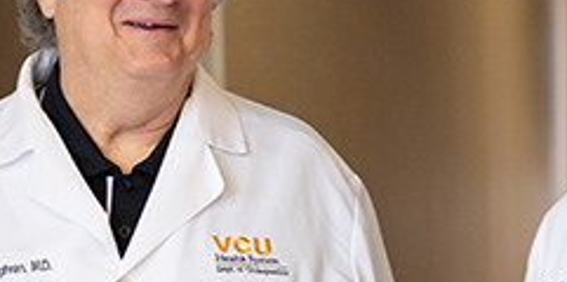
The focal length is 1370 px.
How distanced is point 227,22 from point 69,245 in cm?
96

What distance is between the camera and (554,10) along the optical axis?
27.8 ft

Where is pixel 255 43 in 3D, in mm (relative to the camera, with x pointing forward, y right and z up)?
(2948, -60, 210)

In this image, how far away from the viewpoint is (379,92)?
3.98m

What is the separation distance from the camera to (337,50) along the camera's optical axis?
11.7 ft

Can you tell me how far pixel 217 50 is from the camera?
2.75 meters

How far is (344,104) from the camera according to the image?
11.8 feet

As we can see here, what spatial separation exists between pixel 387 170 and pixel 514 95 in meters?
2.98

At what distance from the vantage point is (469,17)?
5500mm

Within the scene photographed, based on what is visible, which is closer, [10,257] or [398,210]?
[10,257]

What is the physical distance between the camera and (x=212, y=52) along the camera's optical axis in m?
2.75

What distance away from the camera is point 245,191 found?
2.02 metres

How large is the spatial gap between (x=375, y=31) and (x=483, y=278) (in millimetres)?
2255

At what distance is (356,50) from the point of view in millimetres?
3747

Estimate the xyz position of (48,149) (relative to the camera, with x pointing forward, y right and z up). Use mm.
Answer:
(1965, -330, -11)

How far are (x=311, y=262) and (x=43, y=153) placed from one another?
16.2 inches

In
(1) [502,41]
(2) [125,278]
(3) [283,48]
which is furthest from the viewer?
(1) [502,41]

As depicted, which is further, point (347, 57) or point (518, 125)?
point (518, 125)

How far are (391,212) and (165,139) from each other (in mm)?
1996

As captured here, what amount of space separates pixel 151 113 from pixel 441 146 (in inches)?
116

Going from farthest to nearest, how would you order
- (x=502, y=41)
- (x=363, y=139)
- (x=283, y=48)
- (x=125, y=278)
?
(x=502, y=41), (x=363, y=139), (x=283, y=48), (x=125, y=278)

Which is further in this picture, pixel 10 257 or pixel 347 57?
pixel 347 57

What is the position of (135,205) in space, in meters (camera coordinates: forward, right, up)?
(1.98, -0.21, -0.09)
